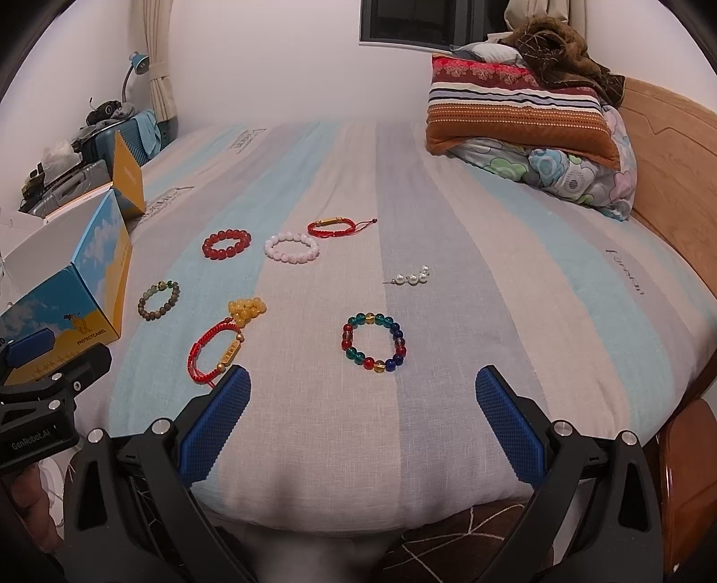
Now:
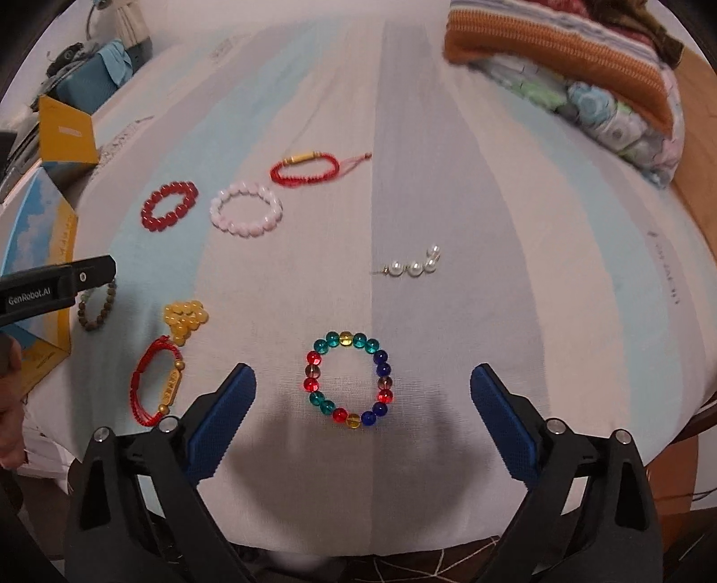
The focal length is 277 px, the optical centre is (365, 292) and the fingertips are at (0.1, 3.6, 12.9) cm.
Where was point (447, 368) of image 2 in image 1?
[444, 336]
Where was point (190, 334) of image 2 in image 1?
[250, 319]
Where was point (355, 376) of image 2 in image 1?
[378, 339]
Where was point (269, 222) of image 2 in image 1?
[311, 254]
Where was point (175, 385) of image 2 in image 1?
[235, 351]
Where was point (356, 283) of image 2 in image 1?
[374, 289]
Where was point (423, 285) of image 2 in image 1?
[419, 289]
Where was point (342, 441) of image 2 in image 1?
[372, 382]
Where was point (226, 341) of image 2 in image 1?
[280, 323]
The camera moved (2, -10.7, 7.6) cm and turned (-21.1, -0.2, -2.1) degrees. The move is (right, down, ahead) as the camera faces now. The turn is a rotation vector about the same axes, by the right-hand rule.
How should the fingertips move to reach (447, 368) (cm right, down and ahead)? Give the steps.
Match in image 1: (444, 336)
Lens distortion: small
With the camera's turn undone = (444, 336) rotated by (21.1, 0.2, 2.1) degrees = (446, 236)
Parallax in y = 236 - 368 = -132 px
Pixels from centre = 236 - 292 = -56 px
Depth = (focal length * move down - pixels from centre * move ahead) / parallax = (277 * (-10.7) - (-56) * 7.6) / (-132) = (-2963.9 - (-425.6)) / (-132) = -2538.3 / (-132) = 19.2 cm
Right of the camera ≈ 6.0 cm
Down from the camera ≈ 5.6 cm
From the fingertips = (right, down, depth) - fingertips = (6.0, 5.6, 19.2) - (0.1, 3.6, 12.9) = (5.9, 2.0, 6.3) cm
Between the fingers? no
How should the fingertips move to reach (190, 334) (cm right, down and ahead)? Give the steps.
Match in image 1: (250, 319)
Lens distortion: significant, but it mostly cancels in the depth
With the camera's turn undone = (250, 319) rotated by (21.1, 0.2, 2.1) degrees = (248, 211)
Parallax in y = 211 - 334 = -123 px
Pixels from centre = 211 - 292 = -81 px
Depth = (focal length * move down - pixels from centre * move ahead) / parallax = (277 * (-10.7) - (-81) * 7.6) / (-123) = (-2963.9 - (-615.6)) / (-123) = -2348.3 / (-123) = 19.1 cm
Right of the camera ≈ -14.4 cm
Down from the camera ≈ 3.4 cm
From the fingertips = (right, down, depth) - fingertips = (-14.4, 3.4, 19.1) - (0.1, 3.6, 12.9) = (-14.5, -0.2, 6.2) cm
Between the fingers? no
